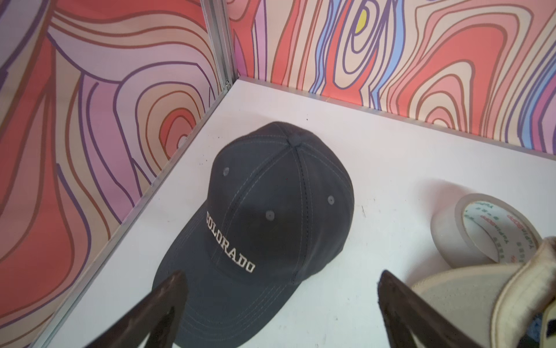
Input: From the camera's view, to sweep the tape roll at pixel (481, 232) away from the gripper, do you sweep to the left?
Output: no
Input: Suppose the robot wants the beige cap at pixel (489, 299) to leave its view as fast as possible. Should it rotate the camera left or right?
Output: left
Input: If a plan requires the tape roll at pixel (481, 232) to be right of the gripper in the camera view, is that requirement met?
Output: yes
